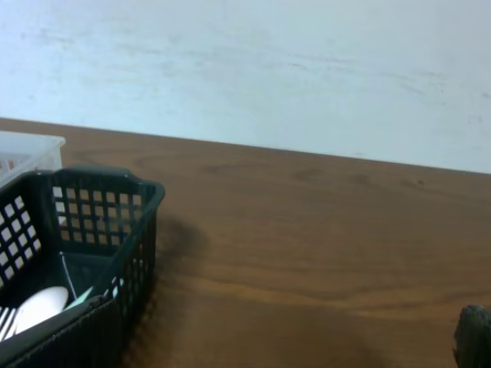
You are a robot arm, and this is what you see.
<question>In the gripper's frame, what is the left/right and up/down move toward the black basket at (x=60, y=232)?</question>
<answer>21.4 centimeters to the left / 9.8 centimeters down.</answer>
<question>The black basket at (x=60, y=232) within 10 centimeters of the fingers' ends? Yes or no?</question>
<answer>No.</answer>
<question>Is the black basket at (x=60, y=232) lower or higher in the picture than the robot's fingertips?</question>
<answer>Higher.</answer>
